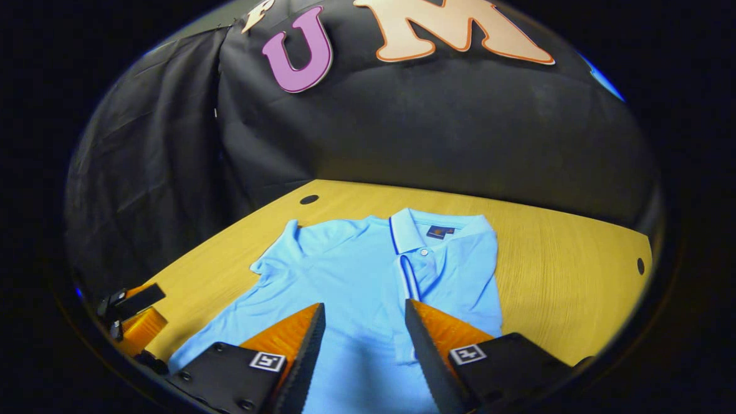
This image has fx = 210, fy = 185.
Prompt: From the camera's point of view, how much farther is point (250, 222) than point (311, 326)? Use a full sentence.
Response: Point (250, 222) is more remote from the camera than point (311, 326) by 37.8 cm.

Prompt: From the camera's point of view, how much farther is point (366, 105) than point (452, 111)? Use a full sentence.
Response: Point (366, 105) is more remote from the camera than point (452, 111) by 7.8 cm.

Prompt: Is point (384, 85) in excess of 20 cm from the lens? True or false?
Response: true

